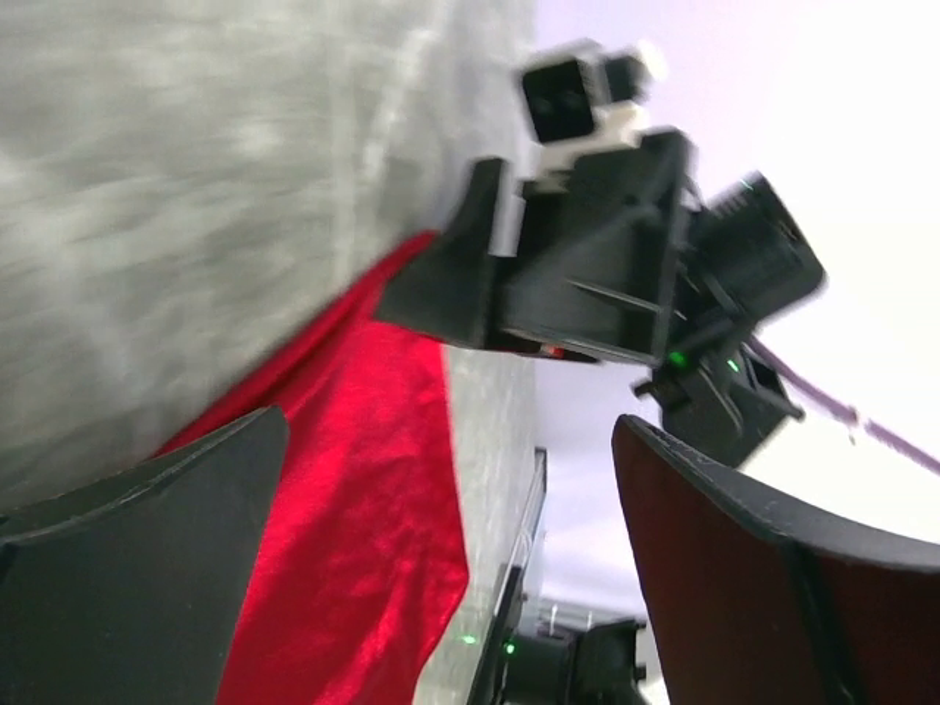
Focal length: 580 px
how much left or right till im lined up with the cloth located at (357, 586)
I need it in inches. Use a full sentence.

The lateral shift required before the jaws line up with the cloth is 1.7 in to the left.

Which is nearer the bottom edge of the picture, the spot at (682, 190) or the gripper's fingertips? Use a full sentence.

The gripper's fingertips are closer to the bottom edge than the spot at (682, 190).

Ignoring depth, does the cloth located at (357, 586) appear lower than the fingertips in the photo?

Yes.

